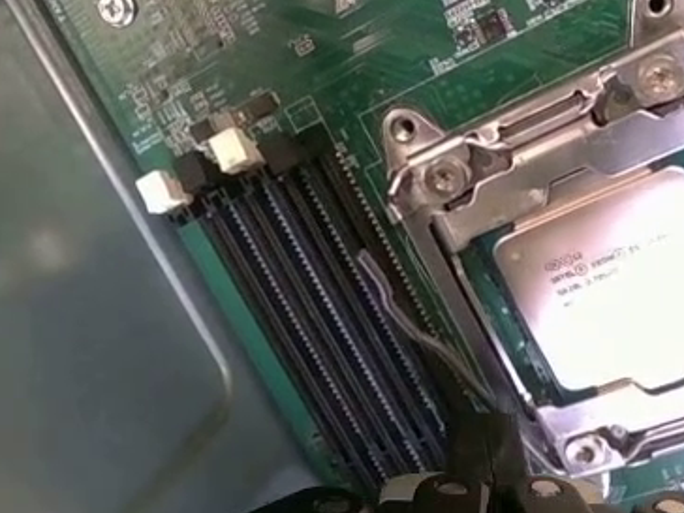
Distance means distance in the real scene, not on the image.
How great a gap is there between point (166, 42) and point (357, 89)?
0.148ft

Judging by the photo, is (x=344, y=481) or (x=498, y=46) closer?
(x=498, y=46)

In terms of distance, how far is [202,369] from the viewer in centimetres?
17.6

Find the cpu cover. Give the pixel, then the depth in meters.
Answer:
[570, 147], 0.139 meters

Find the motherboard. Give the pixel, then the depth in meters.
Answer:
(438, 12), 0.145 meters

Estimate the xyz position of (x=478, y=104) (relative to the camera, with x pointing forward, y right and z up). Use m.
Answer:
(0.149, 0.028, 0.031)

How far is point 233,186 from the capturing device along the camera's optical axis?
0.16m

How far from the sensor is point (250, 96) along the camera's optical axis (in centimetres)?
16.5

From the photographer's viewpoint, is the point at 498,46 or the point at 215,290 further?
the point at 215,290

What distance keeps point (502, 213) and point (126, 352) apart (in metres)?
0.08

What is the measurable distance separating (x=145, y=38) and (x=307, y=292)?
67mm

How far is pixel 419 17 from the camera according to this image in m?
0.15

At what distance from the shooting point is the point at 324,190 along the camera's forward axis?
16.1 centimetres

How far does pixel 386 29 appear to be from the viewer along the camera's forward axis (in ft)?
0.49

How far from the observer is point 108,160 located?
0.17 metres

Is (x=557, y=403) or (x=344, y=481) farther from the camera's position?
(x=344, y=481)

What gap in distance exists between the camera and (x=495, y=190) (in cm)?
14.6

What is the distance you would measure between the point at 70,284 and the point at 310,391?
61 millimetres

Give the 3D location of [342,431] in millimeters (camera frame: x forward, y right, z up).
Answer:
(184, 1, -43)
